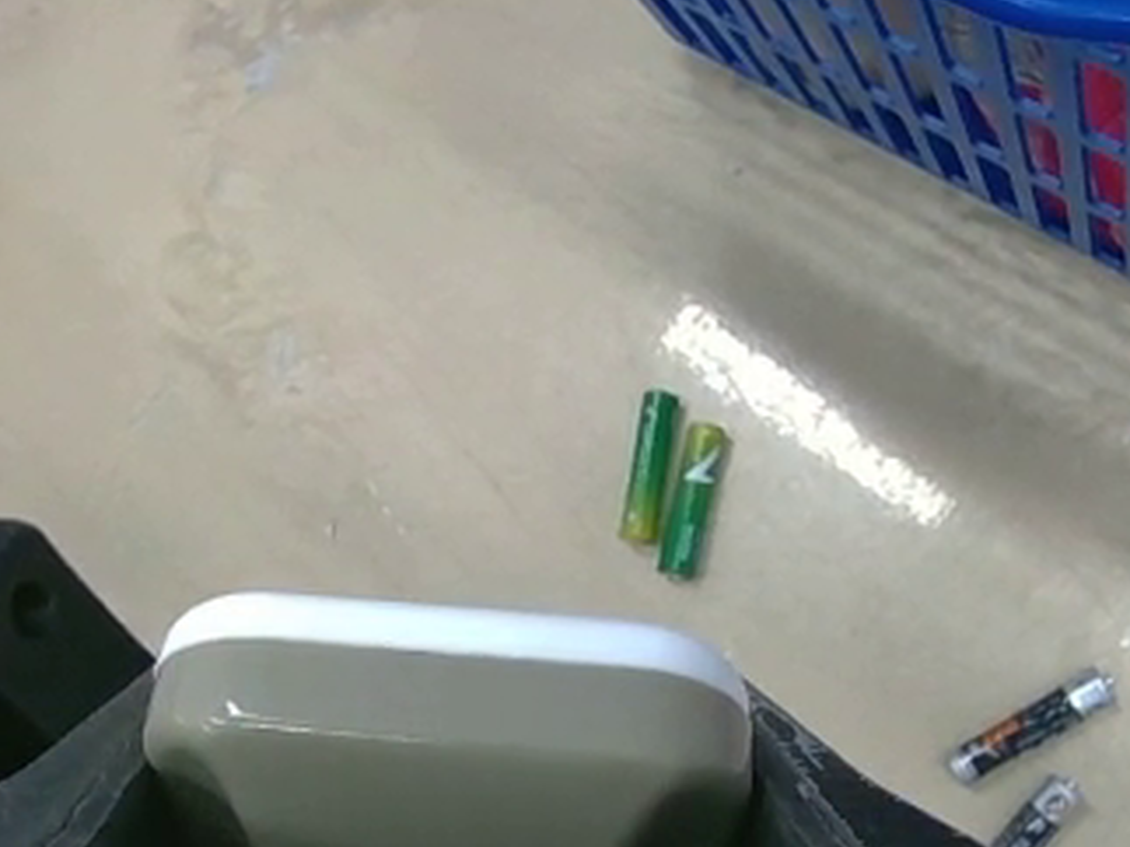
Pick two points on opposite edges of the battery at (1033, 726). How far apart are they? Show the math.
True size ≈ 4.4 cm
Endpoints: (953, 775), (1112, 679)
Size in pixels = √((1112 − 953)² + (775 − 679)²) = 186 px
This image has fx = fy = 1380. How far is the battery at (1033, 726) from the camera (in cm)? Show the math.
Depth = focal length × true size / size in pixels = 1380 × 4.4 / 186 = 32.6 cm
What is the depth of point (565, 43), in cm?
43.6
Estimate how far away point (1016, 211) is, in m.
0.359
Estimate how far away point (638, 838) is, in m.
0.109
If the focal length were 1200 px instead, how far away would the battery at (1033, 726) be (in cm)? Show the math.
Depth = focal length × true size / size in pixels = 1200 × 4.4 / 186 = 28.4 cm
